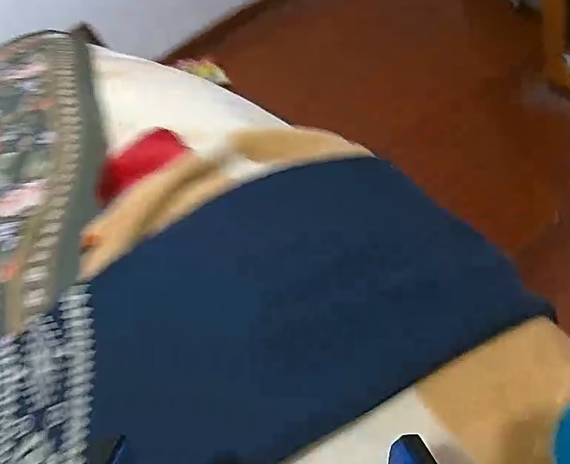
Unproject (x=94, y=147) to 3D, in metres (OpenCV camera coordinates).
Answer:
(-0.171, -0.083, 0.390)

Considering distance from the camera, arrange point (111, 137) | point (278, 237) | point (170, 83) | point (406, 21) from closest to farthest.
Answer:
point (278, 237) → point (111, 137) → point (170, 83) → point (406, 21)

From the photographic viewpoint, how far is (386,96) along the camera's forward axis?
3.500ft

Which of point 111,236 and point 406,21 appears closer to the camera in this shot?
point 111,236

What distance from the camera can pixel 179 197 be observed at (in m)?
0.250

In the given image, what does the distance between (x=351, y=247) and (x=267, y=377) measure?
0.226 feet

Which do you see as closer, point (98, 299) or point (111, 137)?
point (98, 299)

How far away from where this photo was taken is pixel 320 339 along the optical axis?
0.567ft

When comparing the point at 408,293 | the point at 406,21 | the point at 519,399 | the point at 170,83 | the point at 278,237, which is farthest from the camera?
the point at 406,21

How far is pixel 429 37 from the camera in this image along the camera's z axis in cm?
117.3

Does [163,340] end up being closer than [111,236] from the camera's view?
Yes

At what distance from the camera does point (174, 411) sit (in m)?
0.171

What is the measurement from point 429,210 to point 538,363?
0.099 m

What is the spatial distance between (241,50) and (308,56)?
262 millimetres

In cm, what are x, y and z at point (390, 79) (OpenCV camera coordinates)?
(26.6, -39.5, 110.3)

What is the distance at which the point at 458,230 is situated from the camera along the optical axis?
0.700 feet

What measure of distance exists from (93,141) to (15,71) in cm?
28.6

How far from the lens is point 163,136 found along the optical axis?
15.11 inches

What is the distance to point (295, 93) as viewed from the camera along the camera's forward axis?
118.1cm

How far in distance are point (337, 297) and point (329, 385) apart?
38mm

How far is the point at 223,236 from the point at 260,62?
1231 millimetres

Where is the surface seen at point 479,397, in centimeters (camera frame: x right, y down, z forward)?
(7.0, 5.5, 14.4)

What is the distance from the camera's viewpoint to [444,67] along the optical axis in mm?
1076
